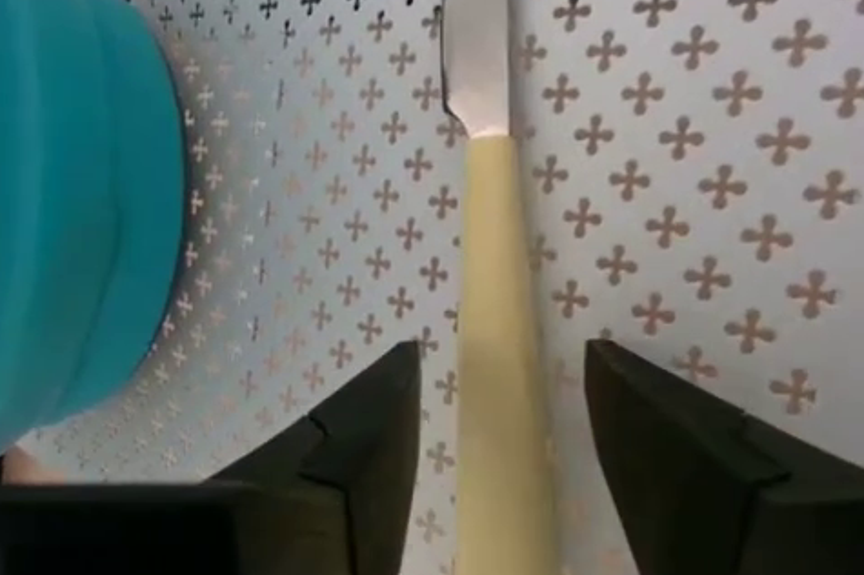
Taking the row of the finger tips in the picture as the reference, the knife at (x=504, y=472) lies below it.
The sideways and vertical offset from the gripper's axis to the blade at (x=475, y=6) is 0.005 m to the left and 0.063 m up.
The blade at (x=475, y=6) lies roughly 0.070 m from the fingertips.
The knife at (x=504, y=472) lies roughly 0.020 m from the fingertips.
